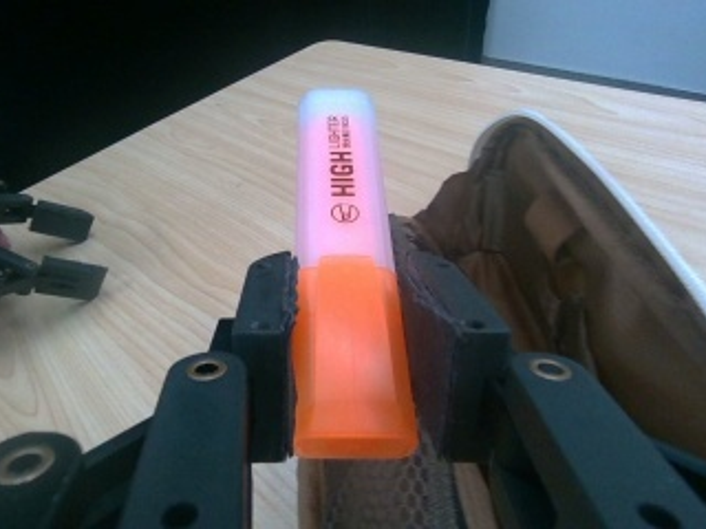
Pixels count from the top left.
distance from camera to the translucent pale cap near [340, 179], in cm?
Looks like 12.2 centimeters.
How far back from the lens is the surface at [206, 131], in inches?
About 18.7 inches.
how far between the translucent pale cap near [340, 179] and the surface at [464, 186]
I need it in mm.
Approximately 148 millimeters.
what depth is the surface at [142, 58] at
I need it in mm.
Its depth is about 694 millimeters.
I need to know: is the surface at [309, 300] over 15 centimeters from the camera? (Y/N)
N
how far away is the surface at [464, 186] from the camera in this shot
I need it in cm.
I'd say 25.6 centimeters.
